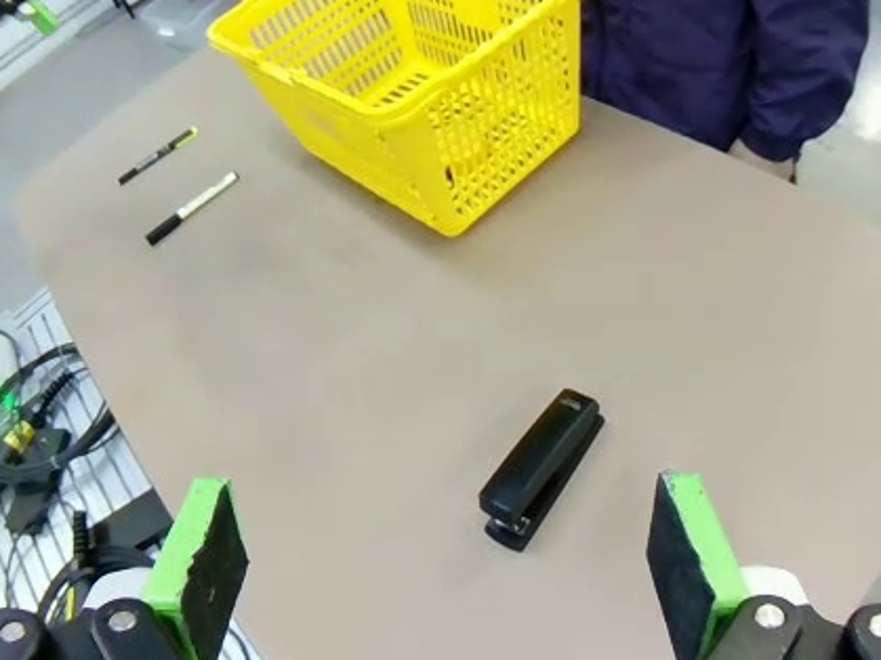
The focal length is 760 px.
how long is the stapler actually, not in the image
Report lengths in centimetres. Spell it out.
twelve centimetres
